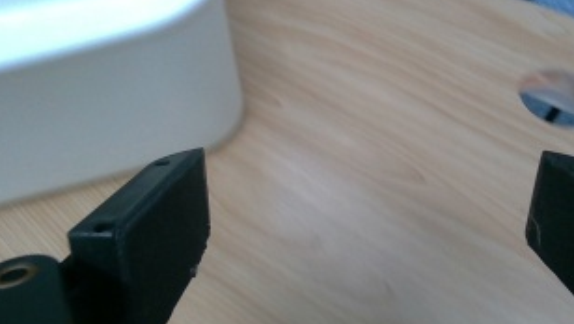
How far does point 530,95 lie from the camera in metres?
0.246

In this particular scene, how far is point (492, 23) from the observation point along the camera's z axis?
0.909 ft

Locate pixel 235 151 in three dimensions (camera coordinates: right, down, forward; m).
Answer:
(-0.028, -0.006, 0.233)

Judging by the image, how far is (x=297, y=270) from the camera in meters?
0.191

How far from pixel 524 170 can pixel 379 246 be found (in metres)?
0.092

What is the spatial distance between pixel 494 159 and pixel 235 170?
143mm

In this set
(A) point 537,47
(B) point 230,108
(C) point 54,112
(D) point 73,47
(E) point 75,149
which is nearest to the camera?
(D) point 73,47

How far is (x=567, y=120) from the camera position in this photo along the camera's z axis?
0.749 ft

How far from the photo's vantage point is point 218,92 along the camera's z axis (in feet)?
0.693

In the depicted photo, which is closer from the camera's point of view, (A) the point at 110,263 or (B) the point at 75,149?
(A) the point at 110,263

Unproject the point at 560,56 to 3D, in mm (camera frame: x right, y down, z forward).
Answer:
(183, -71, 253)

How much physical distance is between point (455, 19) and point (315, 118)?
138 mm

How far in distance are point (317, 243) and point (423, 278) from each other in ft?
0.171

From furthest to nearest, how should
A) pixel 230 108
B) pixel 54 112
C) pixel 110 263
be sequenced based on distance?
1. pixel 230 108
2. pixel 54 112
3. pixel 110 263

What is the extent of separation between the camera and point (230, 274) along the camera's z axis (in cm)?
19.3

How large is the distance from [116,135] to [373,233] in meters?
0.132

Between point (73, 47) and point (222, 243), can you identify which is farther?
point (222, 243)

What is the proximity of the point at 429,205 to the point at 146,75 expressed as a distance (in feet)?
0.484

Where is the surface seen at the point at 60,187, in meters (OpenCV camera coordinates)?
(-0.118, 0.013, 0.224)

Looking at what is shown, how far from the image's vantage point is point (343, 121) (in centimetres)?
23.8

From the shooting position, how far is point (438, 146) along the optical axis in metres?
0.221

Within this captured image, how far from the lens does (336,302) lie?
0.593ft
